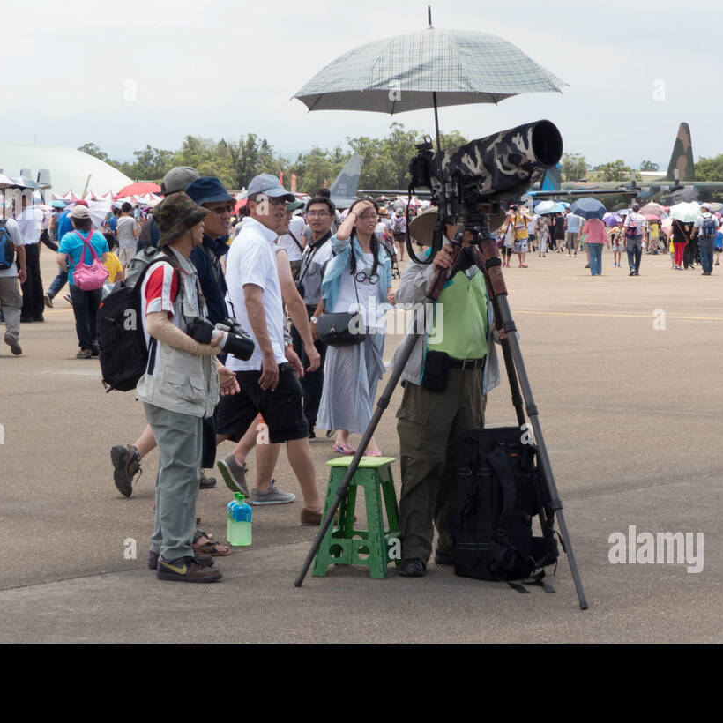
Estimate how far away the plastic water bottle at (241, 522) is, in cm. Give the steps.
Edges: (239, 492), (239, 546)
Real span ~ 28.0 cm
Apparent span = 546 - 492 = 54 px
Focal length ~ 1330 px
Depth = focal length * real span / apparent span = 1330 * 28.0 / 54 = 689.6 cm
